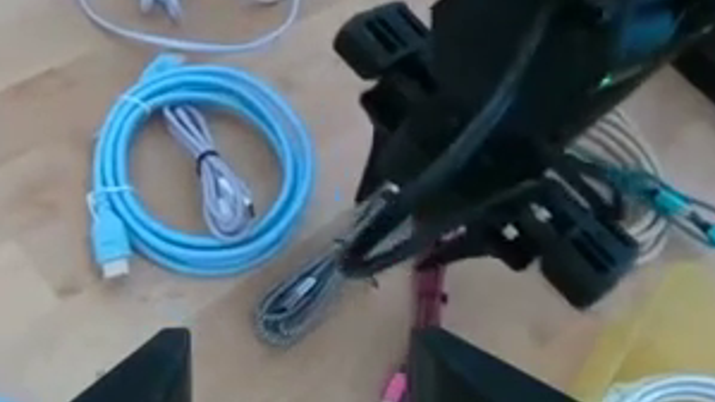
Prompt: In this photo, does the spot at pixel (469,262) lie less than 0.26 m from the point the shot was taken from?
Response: no

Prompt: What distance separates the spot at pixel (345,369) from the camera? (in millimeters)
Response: roughly 452 mm

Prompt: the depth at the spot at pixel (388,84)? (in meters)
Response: roughly 0.395 m

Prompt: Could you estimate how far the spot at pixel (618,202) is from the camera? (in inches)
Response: roughly 23.3 in

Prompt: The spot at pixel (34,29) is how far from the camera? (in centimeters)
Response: roughly 49.0 cm

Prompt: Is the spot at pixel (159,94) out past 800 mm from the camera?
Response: no

